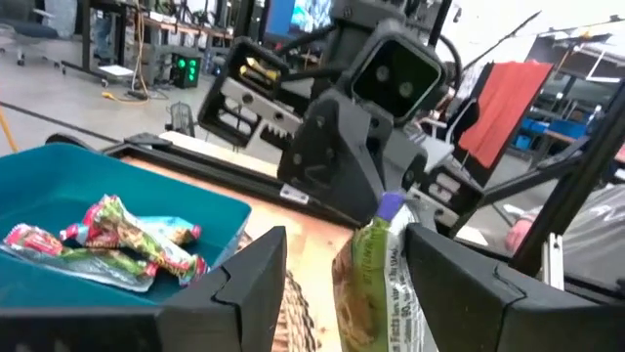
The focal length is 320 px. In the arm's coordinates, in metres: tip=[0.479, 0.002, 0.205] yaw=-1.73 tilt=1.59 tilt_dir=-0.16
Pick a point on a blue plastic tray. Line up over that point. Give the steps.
Blue plastic tray: pixel (57, 177)
Going straight down, the gripper lands at: (337, 251)
Gap right in the image ~ -0.293 m
Gap up in the image ~ 0.265 m
Image right, in the arm's axes = (cos(yaw), sin(yaw)) = (cos(-1.73), sin(-1.73)) = (-0.159, -0.987)
Image up, in the arm's axes = (-sin(yaw), cos(yaw)) = (0.987, -0.159)
Move = gap right * image right + gap up * image up = -0.293 * (-0.159, -0.987) + 0.265 * (0.987, -0.159) = (0.308, 0.247) m
Goal = tip + move = (0.479, 0.002) + (0.308, 0.247) = (0.787, 0.249) m
Distance to move = sqrt(0.308**2 + 0.247**2) = 0.395 m
Lined up before moving (within 0.02 m)? 0.395 >= 0.02, so no
